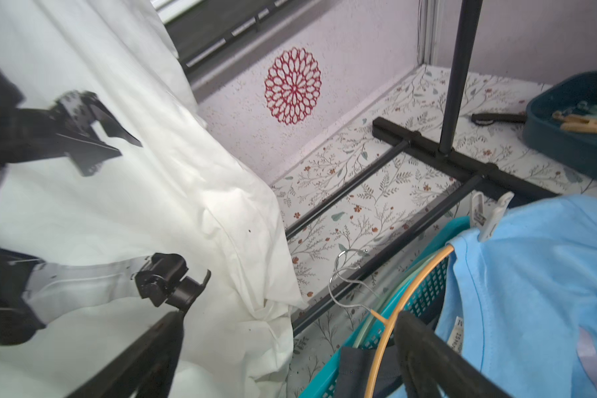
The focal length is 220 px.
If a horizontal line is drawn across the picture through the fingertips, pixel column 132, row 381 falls below it.
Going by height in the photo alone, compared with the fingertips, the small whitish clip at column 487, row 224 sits higher.
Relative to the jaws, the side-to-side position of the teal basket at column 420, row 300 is 159mm to the right.
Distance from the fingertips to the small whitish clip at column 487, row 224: 251mm.
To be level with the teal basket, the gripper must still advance 131mm.
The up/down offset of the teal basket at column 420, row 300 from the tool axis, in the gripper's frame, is 146mm down.
